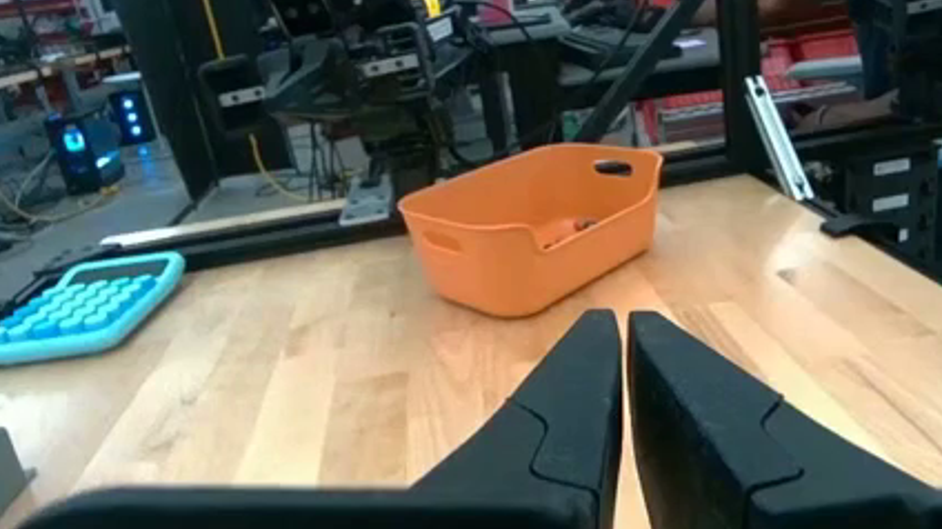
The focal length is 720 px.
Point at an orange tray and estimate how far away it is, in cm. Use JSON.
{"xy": [523, 227], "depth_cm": 50.5}
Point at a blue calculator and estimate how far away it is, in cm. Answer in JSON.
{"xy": [83, 316], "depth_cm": 56.8}
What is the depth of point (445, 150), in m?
0.761
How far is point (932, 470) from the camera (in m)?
0.332
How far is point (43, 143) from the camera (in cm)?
457.3
